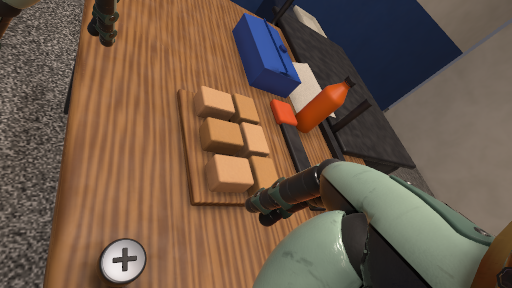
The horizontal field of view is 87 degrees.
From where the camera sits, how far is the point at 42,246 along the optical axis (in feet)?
3.30

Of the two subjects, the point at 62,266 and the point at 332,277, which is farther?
the point at 62,266

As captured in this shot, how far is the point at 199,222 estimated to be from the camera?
0.48 meters

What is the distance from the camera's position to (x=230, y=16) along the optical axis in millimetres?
1053

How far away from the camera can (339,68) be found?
4.701 ft

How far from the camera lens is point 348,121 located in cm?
92.7

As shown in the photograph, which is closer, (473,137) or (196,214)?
(196,214)

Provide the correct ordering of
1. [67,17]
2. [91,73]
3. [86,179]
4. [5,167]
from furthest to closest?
1. [67,17]
2. [5,167]
3. [91,73]
4. [86,179]

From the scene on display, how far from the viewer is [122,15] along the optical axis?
2.205 feet

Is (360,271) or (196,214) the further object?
(196,214)

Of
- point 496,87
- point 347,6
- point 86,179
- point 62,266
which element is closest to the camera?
point 62,266

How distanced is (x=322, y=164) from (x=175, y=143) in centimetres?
46.5

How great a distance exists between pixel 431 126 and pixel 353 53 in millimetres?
1839

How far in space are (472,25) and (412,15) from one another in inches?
40.61

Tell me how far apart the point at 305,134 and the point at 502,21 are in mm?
4183

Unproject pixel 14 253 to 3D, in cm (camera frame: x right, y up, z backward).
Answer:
(-84.6, -38.4, -95.0)

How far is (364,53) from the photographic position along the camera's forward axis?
3.29 meters

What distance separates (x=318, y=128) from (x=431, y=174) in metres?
3.81

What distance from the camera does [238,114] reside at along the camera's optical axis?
0.63 meters

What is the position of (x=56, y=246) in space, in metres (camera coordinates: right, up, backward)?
(-0.256, -0.131, -0.348)

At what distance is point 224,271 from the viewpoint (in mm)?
457

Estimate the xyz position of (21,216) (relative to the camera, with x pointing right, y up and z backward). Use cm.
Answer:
(-88.0, -27.2, -101.8)

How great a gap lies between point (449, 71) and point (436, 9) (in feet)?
4.39
